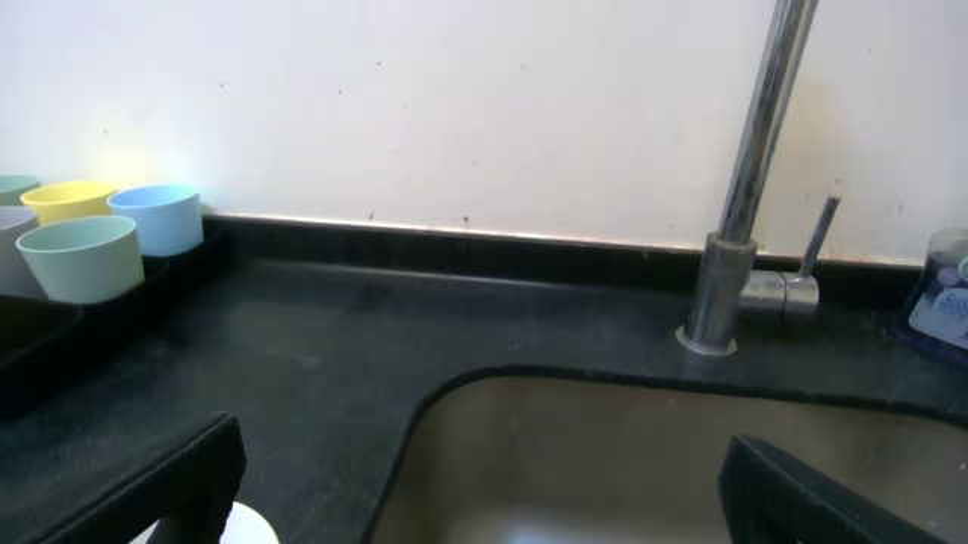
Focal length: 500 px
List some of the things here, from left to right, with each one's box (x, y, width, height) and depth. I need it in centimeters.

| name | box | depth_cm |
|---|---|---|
| black tray | [0, 225, 231, 192] | 32.8 |
| light green cup | [17, 216, 127, 88] | 36.6 |
| yellow cup | [21, 180, 95, 45] | 48.3 |
| blue cup | [107, 184, 96, 73] | 44.9 |
| sink basin | [368, 376, 600, 168] | 30.9 |
| metal faucet | [676, 0, 163, 357] | 36.1 |
| dish soap bottle | [894, 228, 74, 138] | 38.9 |

